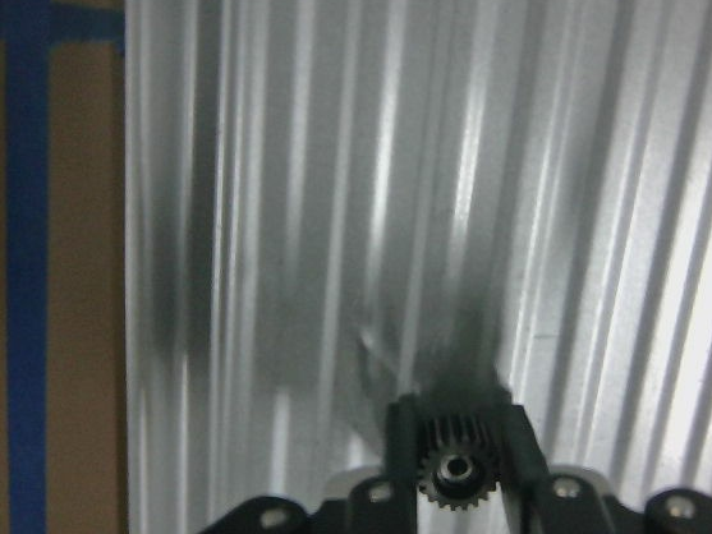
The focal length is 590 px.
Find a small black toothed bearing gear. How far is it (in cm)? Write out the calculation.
Position in the image: (458, 454)
Edges: (421, 463), (496, 463)
Apparent span = 496 - 421 = 75 px
Actual span ~ 1.6 cm
Depth = focal length * actual span / apparent span = 590 * 1.6 / 75 = 12.6 cm
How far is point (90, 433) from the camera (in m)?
0.156
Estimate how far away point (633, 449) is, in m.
0.162
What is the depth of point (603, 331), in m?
0.154
